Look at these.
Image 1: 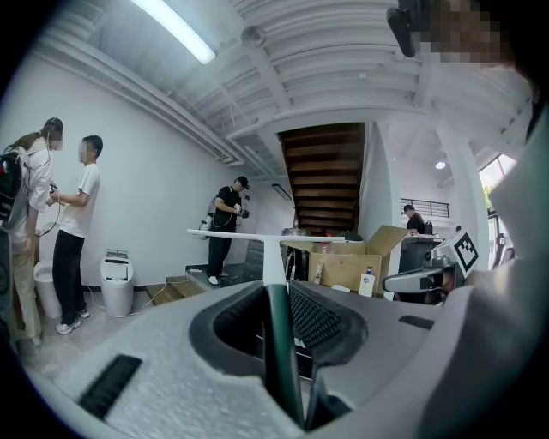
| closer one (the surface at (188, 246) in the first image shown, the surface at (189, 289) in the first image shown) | The surface at (189, 289) in the first image shown. |
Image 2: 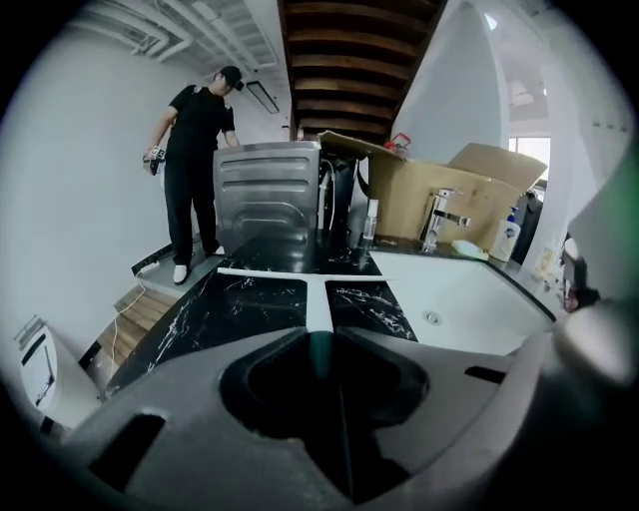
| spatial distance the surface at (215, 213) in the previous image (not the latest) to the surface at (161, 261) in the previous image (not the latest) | 1.2m. |
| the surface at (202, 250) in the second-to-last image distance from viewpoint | 2.3m. |
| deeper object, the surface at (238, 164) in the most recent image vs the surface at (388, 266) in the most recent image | The surface at (238, 164) in the most recent image. |
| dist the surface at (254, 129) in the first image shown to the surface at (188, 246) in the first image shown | 2.2m. |
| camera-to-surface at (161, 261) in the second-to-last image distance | 1.6m. |
